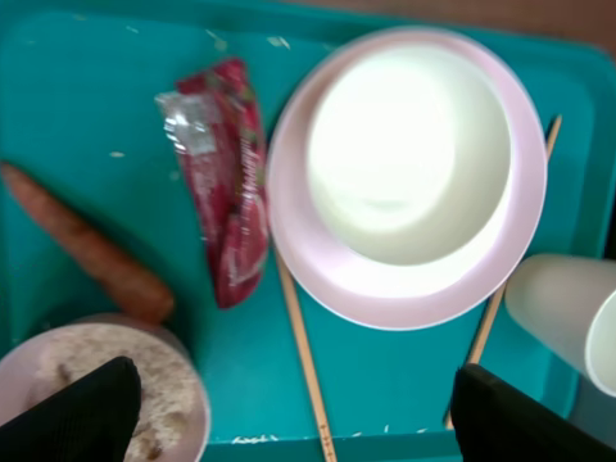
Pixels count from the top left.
### Scanning the image from right to left, would you reach the carrot before or after the gripper?
a: after
b: before
a

### If this image were rotated 180 degrees, which side of the red shiny snack wrapper would the gripper be on, right or left?
a: left
b: right
a

